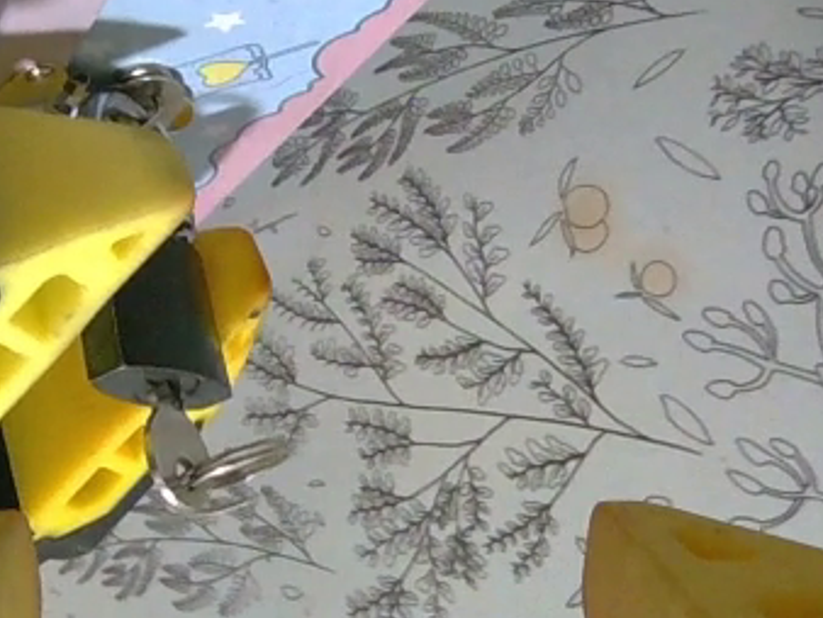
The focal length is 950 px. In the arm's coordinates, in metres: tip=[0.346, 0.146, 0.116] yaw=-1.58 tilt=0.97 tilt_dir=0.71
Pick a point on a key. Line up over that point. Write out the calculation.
Key: at (166, 439)
Where the gripper would land: (717, 488)
Gap right in the image ≈ -0.052 m
Gap up in the image ≈ 0.011 m
Image right, in the arm's axes = (cos(yaw), sin(yaw)) = (cos(-1.58), sin(-1.58)) = (-0.009, -1.000)
Image up, in the arm's axes = (-sin(yaw), cos(yaw)) = (1.000, -0.009)
Move = gap right * image right + gap up * image up = -0.052 * (-0.009, -1.000) + 0.011 * (1.000, -0.009) = (0.011, 0.052) m
New position = tip + move = (0.346, 0.146) + (0.011, 0.052) = (0.357, 0.198) m
Length of the move = sqrt(0.011^2 + 0.052^2) = 0.053 m
Lined up before moving (within 0.02 m)? 0.053 >= 0.02, so no
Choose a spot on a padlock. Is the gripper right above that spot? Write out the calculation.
Padlock: at (166, 322)
Where the gripper would land: (717, 488)
Gap right in the image ≈ -0.053 m
Gap up in the image ≈ 0.029 m
Image right, in the arm's axes = (cos(yaw), sin(yaw)) = (cos(-1.58), sin(-1.58)) = (-0.009, -1.000)
Image up, in the arm's axes = (-sin(yaw), cos(yaw)) = (1.000, -0.009)
Move = gap right * image right + gap up * image up = -0.053 * (-0.009, -1.000) + 0.029 * (1.000, -0.009) = (0.029, 0.053) m
New position = tip + move = (0.346, 0.146) + (0.029, 0.053) = (0.375, 0.199) m
Length of the move = sqrt(0.029^2 + 0.053^2) = 0.060 m
Lined up (within 0.02 m)? 0.060 >= 0.02, so no
